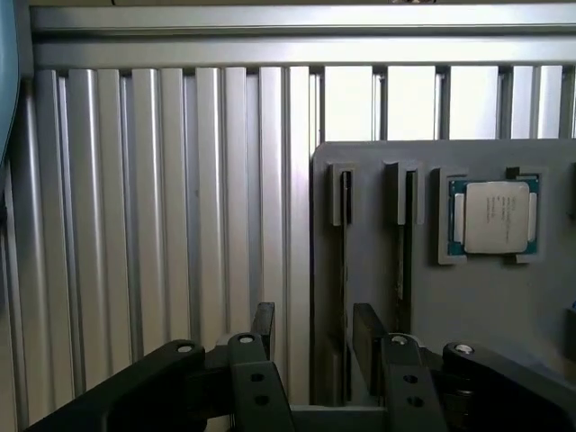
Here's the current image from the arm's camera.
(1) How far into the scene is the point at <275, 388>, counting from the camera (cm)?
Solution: 7.9 cm
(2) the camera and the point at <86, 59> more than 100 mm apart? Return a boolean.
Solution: true
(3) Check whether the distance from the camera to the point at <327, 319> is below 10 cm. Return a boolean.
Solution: false
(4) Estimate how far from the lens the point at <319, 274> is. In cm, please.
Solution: 22.7 cm
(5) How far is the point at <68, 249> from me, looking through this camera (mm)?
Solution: 237 mm
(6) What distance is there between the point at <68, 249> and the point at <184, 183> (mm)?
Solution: 92 mm
